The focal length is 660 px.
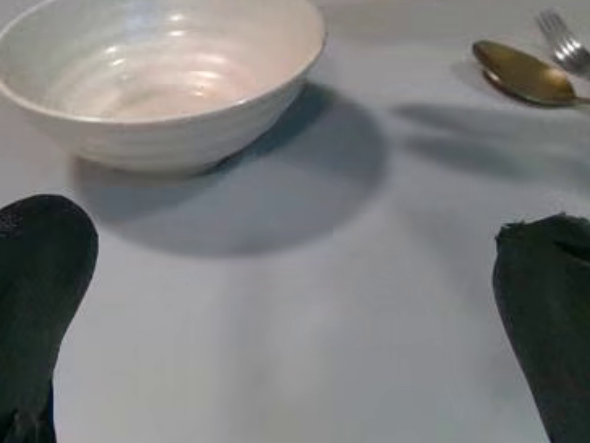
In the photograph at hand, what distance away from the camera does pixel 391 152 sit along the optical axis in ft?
1.13

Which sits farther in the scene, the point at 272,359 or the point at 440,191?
the point at 440,191

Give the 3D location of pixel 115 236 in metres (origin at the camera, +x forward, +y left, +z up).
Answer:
(0.296, 0.082, -0.007)

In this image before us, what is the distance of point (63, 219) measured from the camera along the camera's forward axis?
92 millimetres

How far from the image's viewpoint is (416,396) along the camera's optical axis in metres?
0.24

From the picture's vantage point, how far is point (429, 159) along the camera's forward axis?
0.34 meters

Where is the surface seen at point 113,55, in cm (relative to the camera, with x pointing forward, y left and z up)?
(35.8, 10.2, 9.3)

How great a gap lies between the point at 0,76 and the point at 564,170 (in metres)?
0.27

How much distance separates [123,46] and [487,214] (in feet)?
0.70

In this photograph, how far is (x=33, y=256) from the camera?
3.13 inches

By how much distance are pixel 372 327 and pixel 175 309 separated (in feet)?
0.26

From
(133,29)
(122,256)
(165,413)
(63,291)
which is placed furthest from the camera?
(133,29)

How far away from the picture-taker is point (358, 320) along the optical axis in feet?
0.87

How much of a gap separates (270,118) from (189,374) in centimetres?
12.4

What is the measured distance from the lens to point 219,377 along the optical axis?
9.63 inches

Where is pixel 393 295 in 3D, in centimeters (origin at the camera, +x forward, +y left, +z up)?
(27.5, -3.9, -3.0)

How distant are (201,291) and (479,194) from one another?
0.461ft

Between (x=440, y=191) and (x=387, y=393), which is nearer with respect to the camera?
(x=387, y=393)

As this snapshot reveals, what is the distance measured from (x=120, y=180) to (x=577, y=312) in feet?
0.88

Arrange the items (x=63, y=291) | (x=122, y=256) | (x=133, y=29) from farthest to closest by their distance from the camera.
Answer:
1. (x=133, y=29)
2. (x=122, y=256)
3. (x=63, y=291)

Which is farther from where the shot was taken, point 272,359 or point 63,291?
point 272,359

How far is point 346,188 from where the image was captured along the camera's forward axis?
0.32 metres

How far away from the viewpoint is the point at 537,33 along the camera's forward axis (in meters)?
0.44
